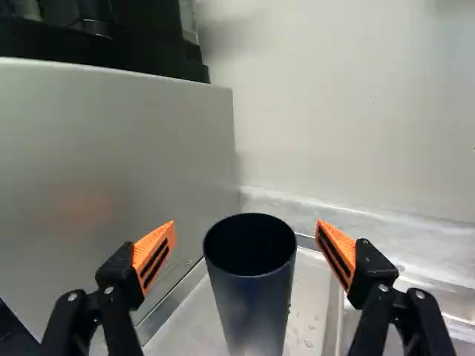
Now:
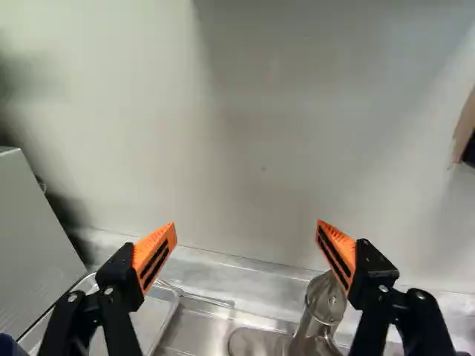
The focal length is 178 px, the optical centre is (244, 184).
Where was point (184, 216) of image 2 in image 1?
[354, 163]
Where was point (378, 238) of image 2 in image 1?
out of view
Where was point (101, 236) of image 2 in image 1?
[251, 189]
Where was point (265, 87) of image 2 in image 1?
out of view
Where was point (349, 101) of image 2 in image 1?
out of view
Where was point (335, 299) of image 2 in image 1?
out of view
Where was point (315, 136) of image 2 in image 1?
out of view
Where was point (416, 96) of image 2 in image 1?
out of view
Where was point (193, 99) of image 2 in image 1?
[411, 27]
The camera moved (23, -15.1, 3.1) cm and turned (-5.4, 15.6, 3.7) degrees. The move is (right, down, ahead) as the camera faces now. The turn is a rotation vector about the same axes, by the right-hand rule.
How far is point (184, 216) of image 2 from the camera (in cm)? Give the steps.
Match in image 1: (354, 163)
Lens distortion: small
Without the rotation = (354, 163) rotated by (5.4, -15.6, -3.7) degrees = (295, 144)
Parallax in x = 295 - 184 = 111 px
Pixels from centre = 295 - 244 = 51 px
Depth = (focal length * move right - pixels from centre * move ahead) / parallax = (178 * 23 - 51 * 3.1) / 111 = (4094 - 158.1) / 111 = 3935.9 / 111 = 35.5 cm
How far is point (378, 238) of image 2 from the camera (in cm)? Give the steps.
Match in image 1: out of view, so can't triangulate
Depth by eye ≈ 29.0 cm
